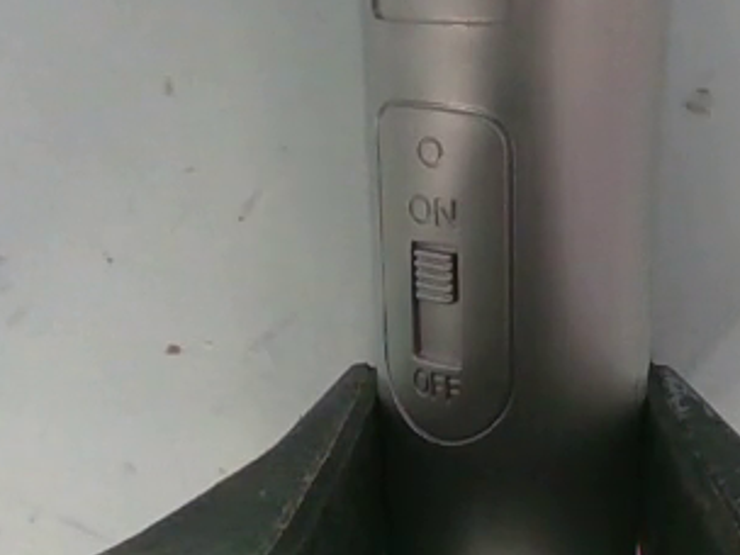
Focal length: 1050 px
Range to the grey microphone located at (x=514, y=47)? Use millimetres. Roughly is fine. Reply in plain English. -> Close to 104 millimeters.
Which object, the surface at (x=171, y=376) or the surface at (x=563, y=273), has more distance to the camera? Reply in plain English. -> The surface at (x=171, y=376), by depth.
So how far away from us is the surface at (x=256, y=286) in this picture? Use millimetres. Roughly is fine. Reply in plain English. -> Its depth is about 156 millimeters.
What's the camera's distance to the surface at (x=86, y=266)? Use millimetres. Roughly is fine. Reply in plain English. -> Roughly 161 millimeters.
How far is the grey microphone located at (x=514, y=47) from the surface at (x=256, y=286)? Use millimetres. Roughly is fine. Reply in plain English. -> Estimated: 65 millimeters.
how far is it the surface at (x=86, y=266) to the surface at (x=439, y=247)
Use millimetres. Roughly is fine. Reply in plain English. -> roughly 68 millimeters
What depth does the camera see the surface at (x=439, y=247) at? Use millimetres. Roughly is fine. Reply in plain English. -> 112 millimeters or so.
